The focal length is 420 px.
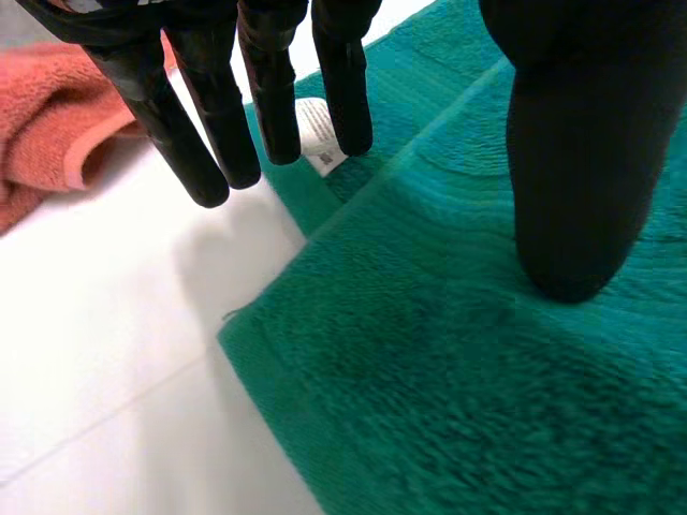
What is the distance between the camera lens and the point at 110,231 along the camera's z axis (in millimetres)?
204

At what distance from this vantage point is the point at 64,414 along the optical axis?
0.516ft

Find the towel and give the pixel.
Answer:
(483, 377)

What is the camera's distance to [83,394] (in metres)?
0.161

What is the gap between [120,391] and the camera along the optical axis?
0.159m

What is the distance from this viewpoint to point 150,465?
143 mm

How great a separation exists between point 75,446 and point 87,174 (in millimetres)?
147

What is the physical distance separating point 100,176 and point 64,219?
0.098 feet

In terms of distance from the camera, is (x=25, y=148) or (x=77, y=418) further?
(x=25, y=148)

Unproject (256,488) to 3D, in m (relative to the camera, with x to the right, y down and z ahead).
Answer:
(-0.028, 0.073, 0.134)

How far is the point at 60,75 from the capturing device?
0.731ft

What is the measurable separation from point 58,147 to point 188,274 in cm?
11.1

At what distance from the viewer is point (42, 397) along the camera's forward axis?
16.2 centimetres

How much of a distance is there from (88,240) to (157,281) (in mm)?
52

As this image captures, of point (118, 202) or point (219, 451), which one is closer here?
point (219, 451)

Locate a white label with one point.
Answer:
(320, 145)

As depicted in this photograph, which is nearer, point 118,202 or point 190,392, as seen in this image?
point 190,392

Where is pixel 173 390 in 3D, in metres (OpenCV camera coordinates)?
(-0.063, 0.048, 0.155)

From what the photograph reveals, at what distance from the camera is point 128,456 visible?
0.146 m
